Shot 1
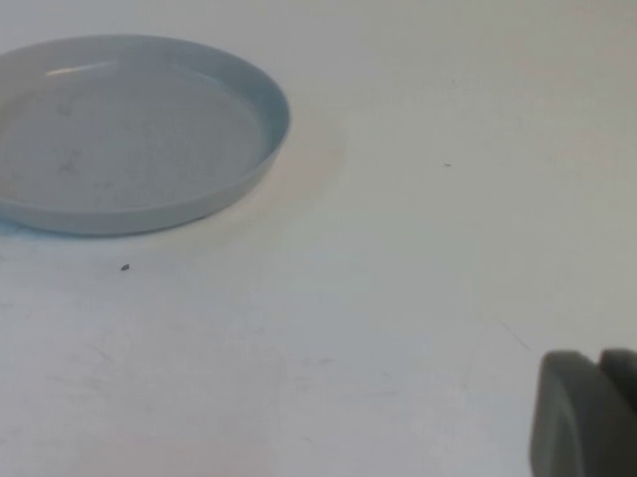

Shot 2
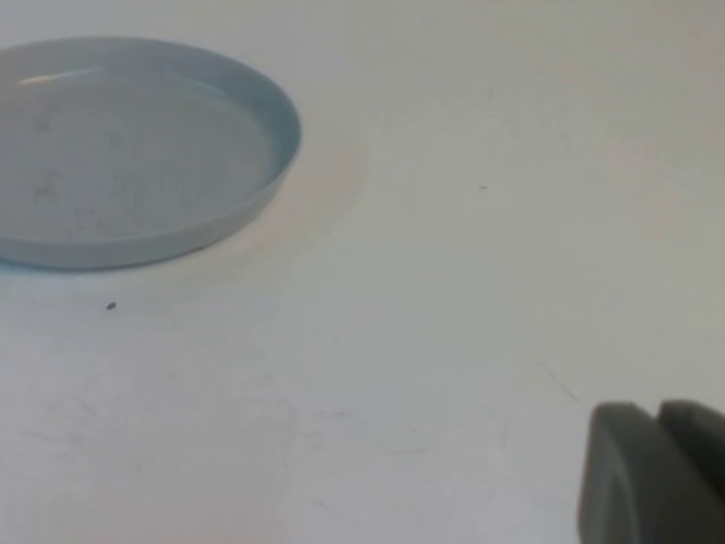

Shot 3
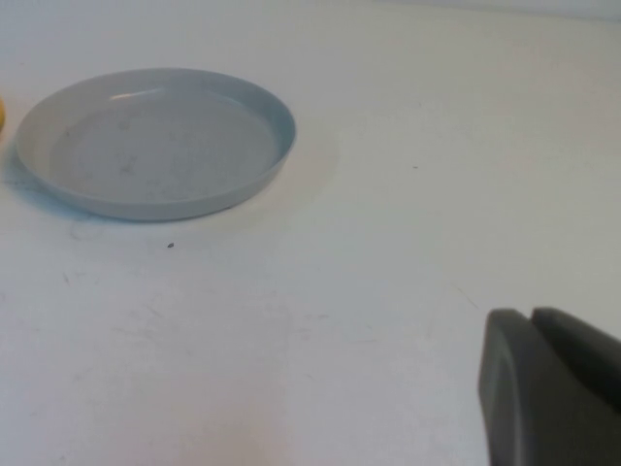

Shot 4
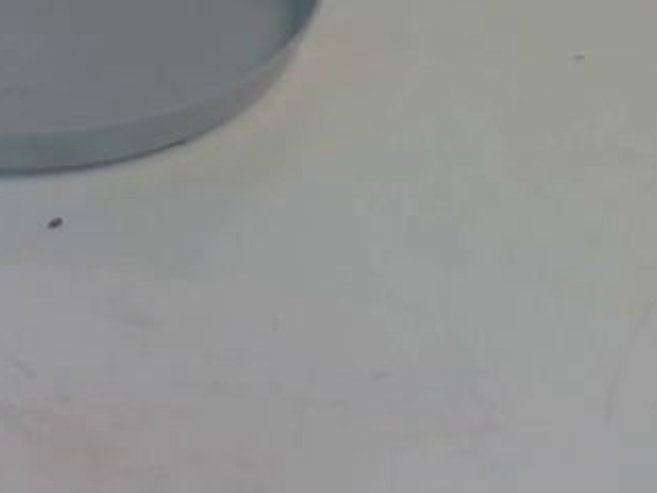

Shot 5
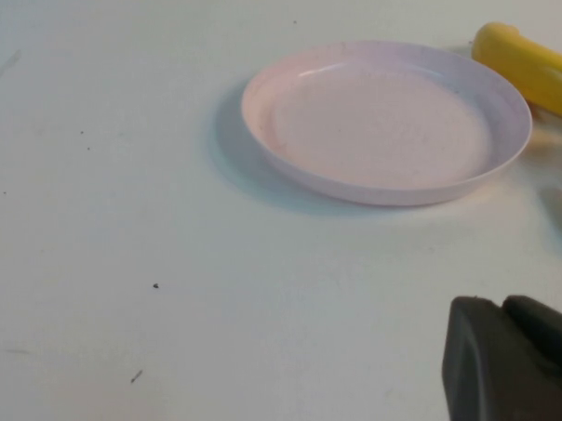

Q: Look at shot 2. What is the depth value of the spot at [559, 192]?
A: 0.463 m
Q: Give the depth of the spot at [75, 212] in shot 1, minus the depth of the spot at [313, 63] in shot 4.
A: -0.081 m
